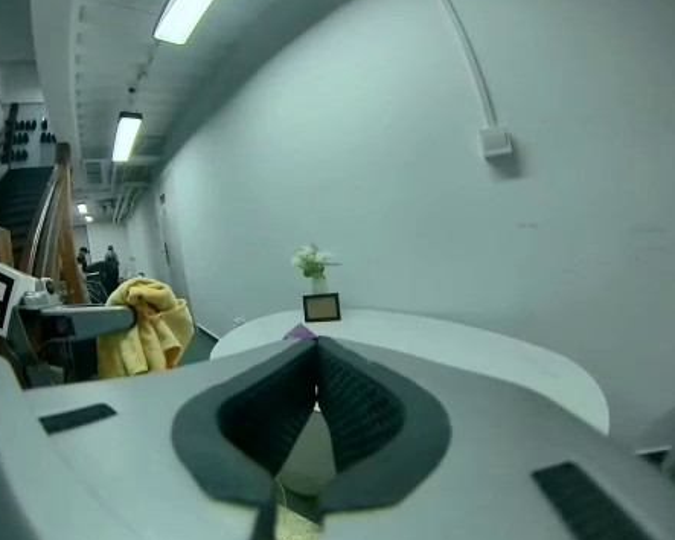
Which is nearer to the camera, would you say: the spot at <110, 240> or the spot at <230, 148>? The spot at <230, 148>.
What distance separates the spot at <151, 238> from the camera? 11 feet.
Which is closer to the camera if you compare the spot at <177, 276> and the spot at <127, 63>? The spot at <127, 63>.
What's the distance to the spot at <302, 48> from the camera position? 3 feet.
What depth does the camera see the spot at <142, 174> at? 9 feet.
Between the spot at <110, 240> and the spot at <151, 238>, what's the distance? 4 feet.
